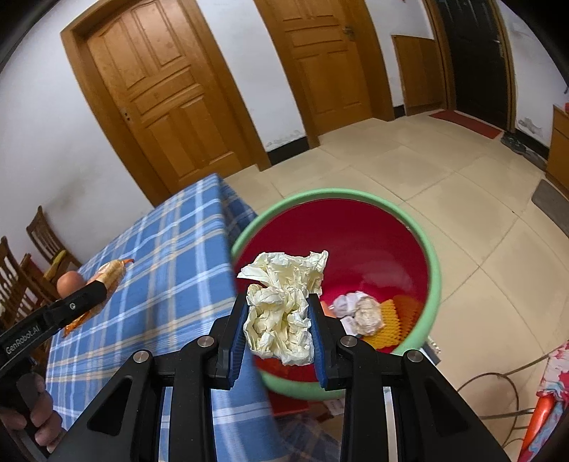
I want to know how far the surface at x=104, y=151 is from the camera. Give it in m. 1.094 metres
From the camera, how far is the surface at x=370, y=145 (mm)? 1438 millimetres
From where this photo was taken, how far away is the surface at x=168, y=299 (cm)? 22.9 centimetres
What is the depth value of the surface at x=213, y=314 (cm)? 19.5 centimetres
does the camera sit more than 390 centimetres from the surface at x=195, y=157 no
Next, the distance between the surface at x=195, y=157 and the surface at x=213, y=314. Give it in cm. 173.5 centimetres
